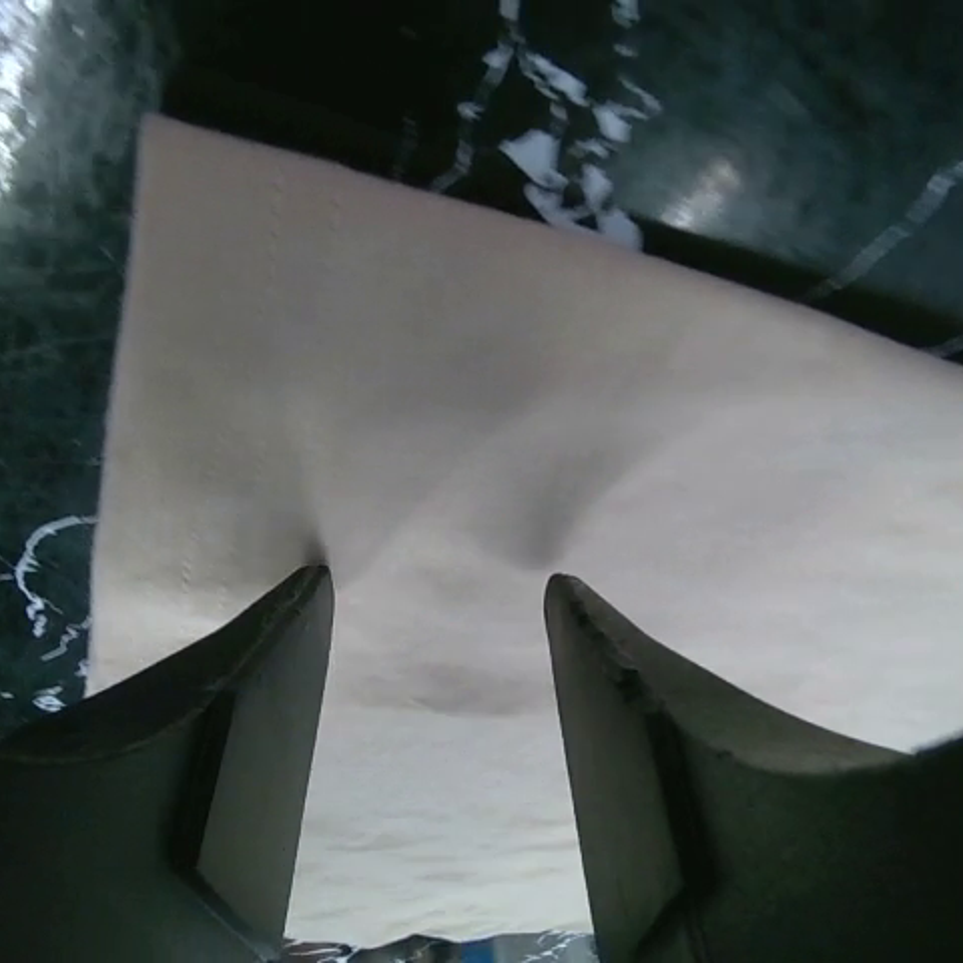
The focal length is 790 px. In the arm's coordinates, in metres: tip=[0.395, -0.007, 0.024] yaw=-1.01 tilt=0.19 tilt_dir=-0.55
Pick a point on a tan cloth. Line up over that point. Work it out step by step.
Tan cloth: at (460, 402)
Going straight down, the gripper lands at: (433, 563)
Offset right in the picture: about 0.005 m
Offset up in the picture: about 0.040 m
Picture right, in the arm's axes = (cos(yaw), sin(yaw)) = (cos(-1.01), sin(-1.01)) = (0.532, -0.847)
Picture up, in the arm's axes = (-sin(yaw), cos(yaw)) = (0.847, 0.532)
Move = offset right * picture right + offset up * picture up = 0.005 * (0.532, -0.847) + 0.040 * (0.847, 0.532) = (0.037, 0.017) m
New position = tip + move = (0.395, -0.007) + (0.037, 0.017) = (0.432, 0.010) m
Distance to move = sqrt(0.037^2 + 0.017^2) = 0.041 m
Lined up to begin with (within 0.02 m)? 0.041 >= 0.02, so no
